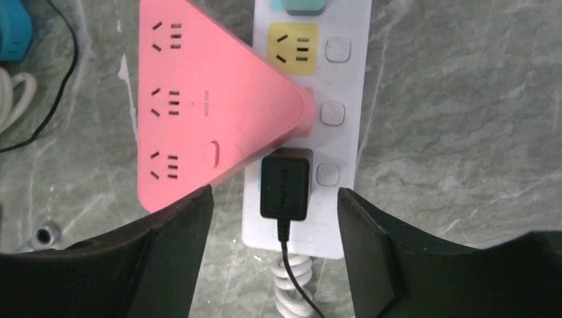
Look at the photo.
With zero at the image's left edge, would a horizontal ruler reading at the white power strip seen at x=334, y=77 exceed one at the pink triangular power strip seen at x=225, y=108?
yes

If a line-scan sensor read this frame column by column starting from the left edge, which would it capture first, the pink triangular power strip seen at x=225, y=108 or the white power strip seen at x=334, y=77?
the pink triangular power strip

